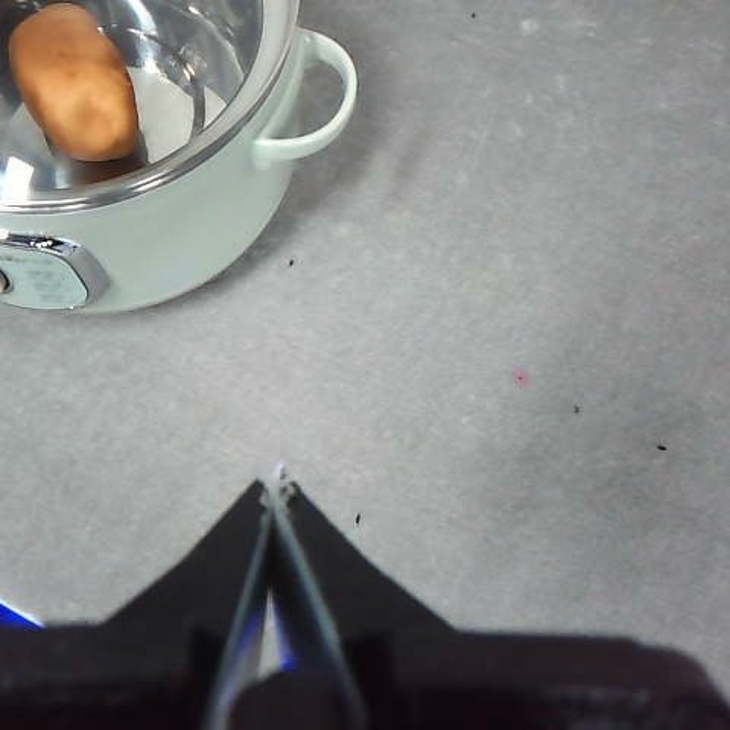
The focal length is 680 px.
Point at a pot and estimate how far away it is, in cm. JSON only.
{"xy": [19, 224], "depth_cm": 30.7}
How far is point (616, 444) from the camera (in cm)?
41.2
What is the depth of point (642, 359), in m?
0.429
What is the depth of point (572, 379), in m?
0.424
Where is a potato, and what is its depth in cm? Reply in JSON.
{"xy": [70, 72], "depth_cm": 34.6}
